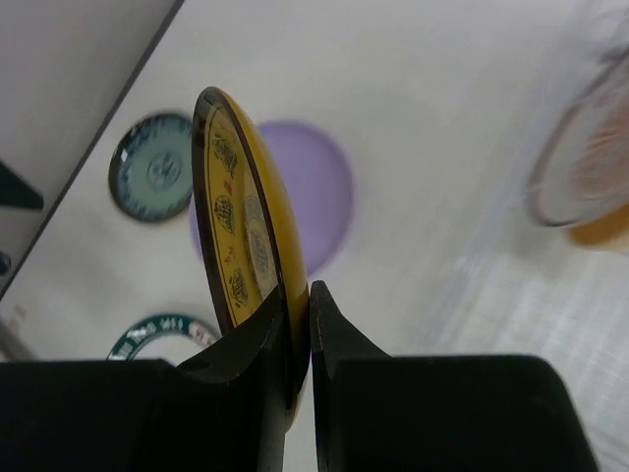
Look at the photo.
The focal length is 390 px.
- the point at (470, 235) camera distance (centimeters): 37
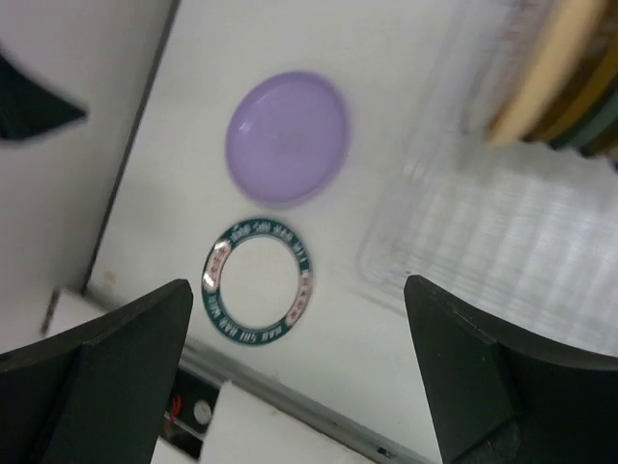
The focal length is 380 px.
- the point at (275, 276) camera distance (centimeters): 54
